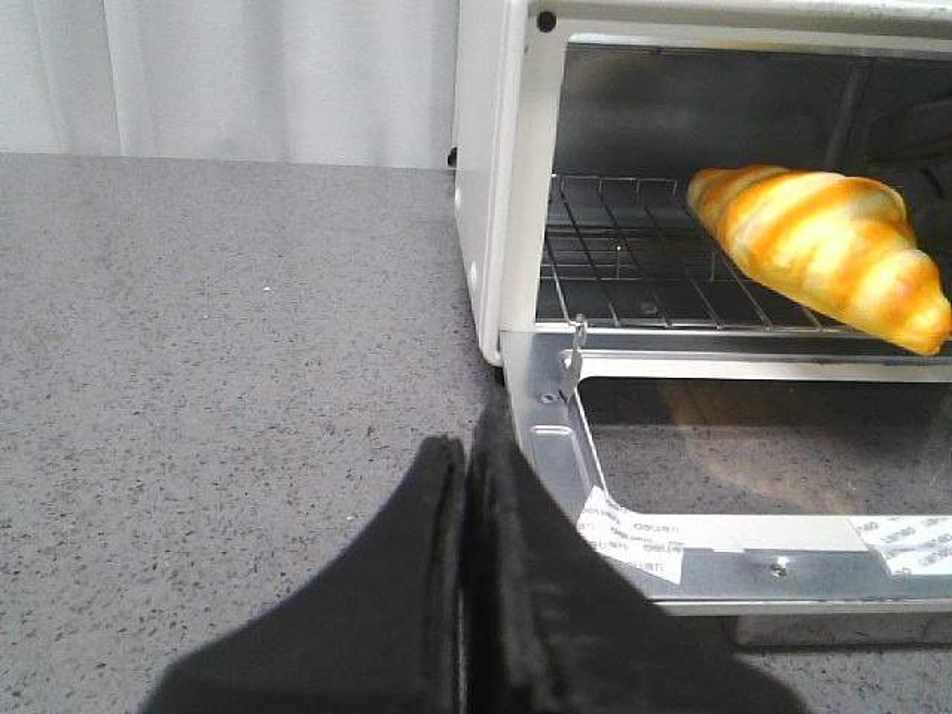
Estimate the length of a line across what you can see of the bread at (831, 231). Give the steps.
Actual span: about 6.4 cm
Edges: (800, 304), (855, 177)
Span in pixels = sqrt((855 - 800)^2 + (304 - 177)^2) = 138 px
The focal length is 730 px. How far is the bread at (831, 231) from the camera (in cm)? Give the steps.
Depth = focal length * actual span / span in pixels = 730 * 6.4 / 138 = 33.9 cm
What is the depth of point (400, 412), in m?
0.375
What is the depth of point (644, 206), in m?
0.557
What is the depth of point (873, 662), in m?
0.262
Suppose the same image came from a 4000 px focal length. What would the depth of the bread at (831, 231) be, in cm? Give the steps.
Depth = focal length * actual span / span in pixels = 4000 * 6.4 / 138 = 185.5 cm
